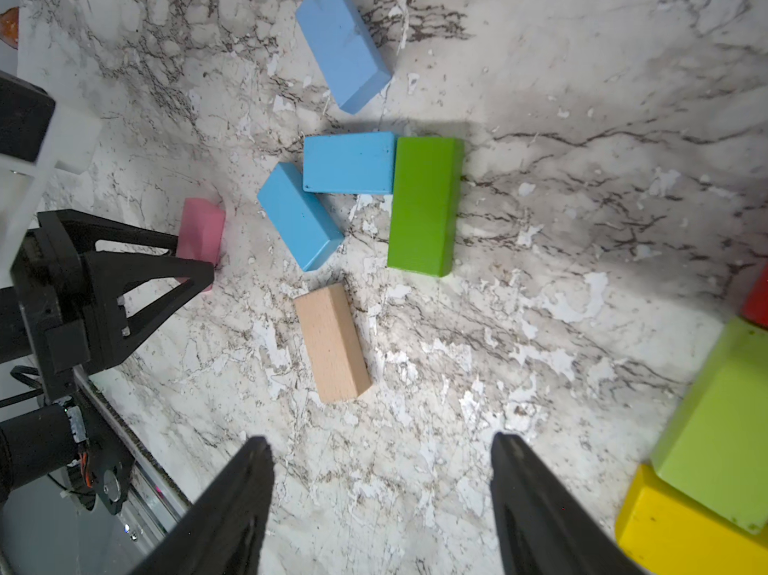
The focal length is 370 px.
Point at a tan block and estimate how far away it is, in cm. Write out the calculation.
Pixel: (331, 341)
Edges: (306, 351), (359, 337)
Span in pixels = sqrt((359 - 306)**2 + (351 - 337)**2) = 55 px
Real span ~ 3.3 cm
Distance from the camera = focal length * real span / span in pixels = 370 * 3.3 / 55 = 22.2 cm
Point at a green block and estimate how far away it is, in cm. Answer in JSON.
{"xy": [427, 204], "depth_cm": 17.3}
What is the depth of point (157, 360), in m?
0.331
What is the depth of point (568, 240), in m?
0.157
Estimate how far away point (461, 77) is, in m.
0.175
